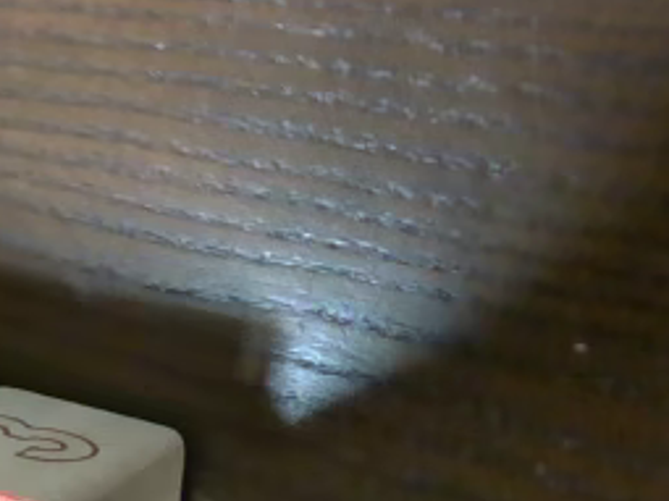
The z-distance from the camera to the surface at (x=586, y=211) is 9 centimetres.
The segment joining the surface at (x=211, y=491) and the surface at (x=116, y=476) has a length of 2 centimetres.
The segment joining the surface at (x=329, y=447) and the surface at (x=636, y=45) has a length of 5 centimetres.
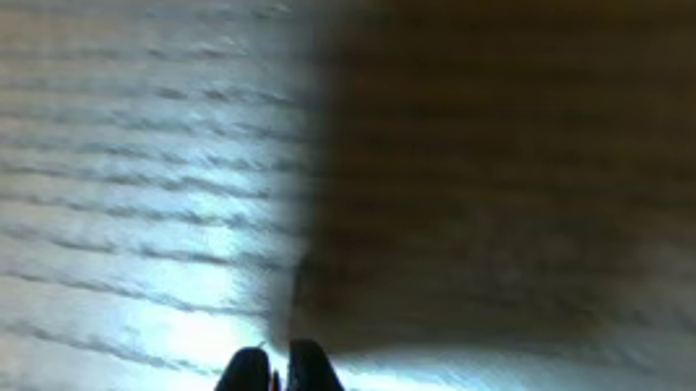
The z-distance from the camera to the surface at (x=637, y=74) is 9 centimetres.
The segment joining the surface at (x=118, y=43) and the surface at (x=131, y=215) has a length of 2 centimetres.
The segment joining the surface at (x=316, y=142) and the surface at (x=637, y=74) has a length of 3 centimetres.
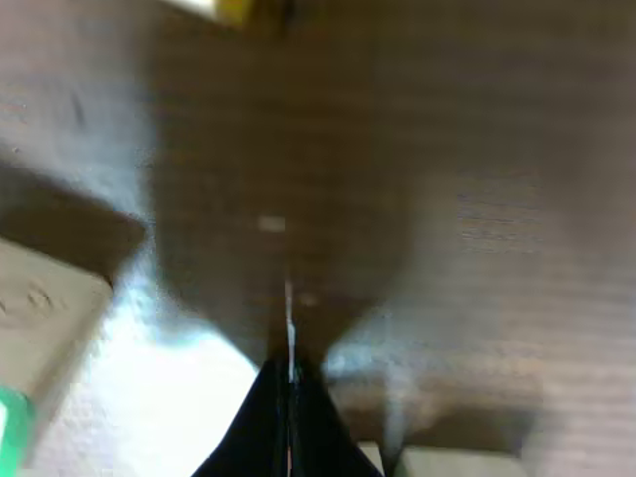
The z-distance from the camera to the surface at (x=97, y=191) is 8 centimetres.
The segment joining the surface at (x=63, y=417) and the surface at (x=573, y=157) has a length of 12 centimetres.
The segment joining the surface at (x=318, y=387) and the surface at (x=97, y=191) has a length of 5 centimetres.
